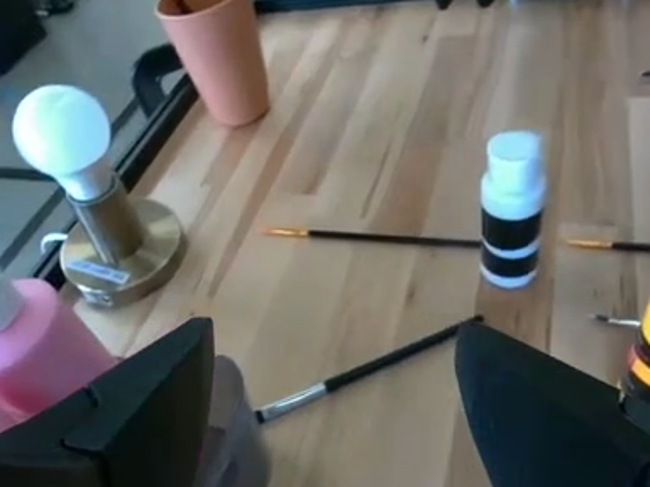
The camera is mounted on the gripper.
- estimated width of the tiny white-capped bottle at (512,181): 0.031 m
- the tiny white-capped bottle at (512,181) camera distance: 0.282 m
